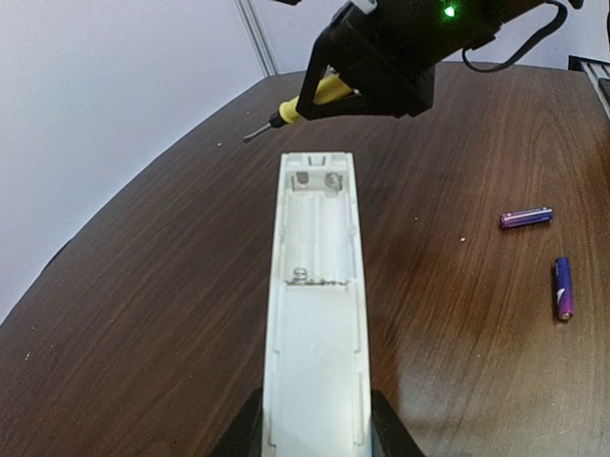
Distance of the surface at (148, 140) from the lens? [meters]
Its depth is about 0.557 m.

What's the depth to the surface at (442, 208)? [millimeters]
Somewhere near 242 mm.

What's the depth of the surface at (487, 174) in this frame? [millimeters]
Depth: 254 mm.

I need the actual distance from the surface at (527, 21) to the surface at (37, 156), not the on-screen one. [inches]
I get 33.9 in.

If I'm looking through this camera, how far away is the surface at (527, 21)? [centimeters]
Estimated at 37.8 cm.

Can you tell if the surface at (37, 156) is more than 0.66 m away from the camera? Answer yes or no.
no

